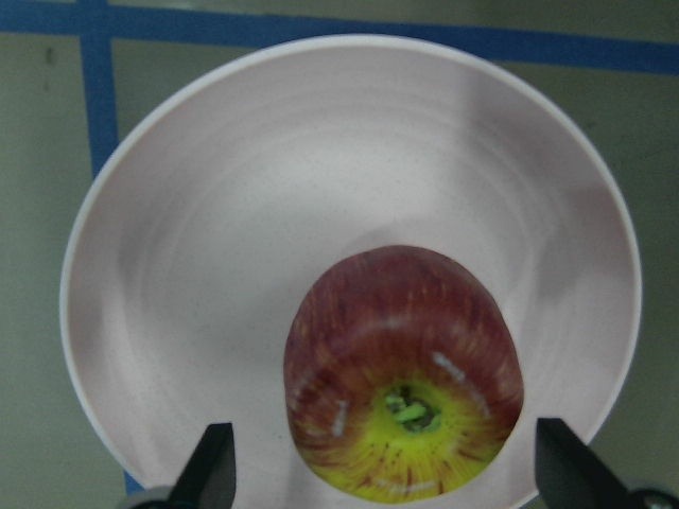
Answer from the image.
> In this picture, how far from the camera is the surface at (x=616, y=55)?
around 16.6 cm
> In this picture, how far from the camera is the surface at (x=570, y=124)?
around 14.8 cm
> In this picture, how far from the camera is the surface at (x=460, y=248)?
around 18.3 cm
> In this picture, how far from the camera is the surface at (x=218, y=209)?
around 17.4 cm
